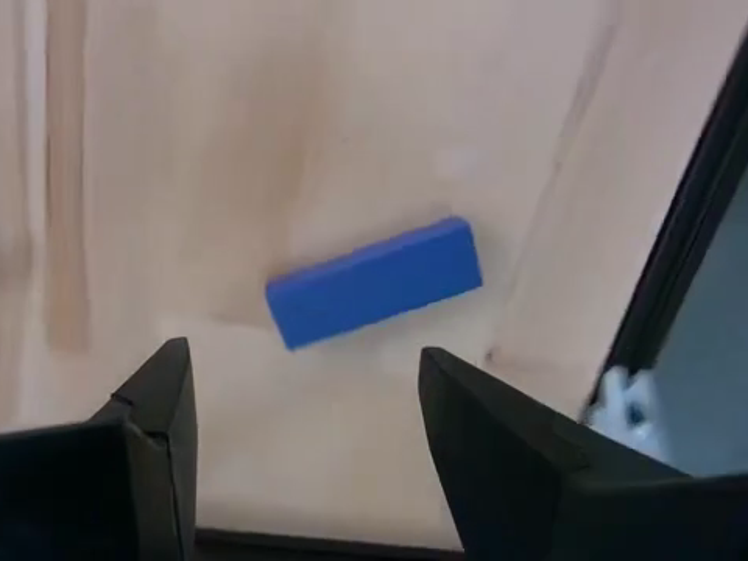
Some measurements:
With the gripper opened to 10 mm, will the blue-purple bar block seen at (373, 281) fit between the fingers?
no
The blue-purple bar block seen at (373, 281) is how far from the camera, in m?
0.181 m
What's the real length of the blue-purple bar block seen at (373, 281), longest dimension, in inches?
3.0 in
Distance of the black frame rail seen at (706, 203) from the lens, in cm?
18.7 cm
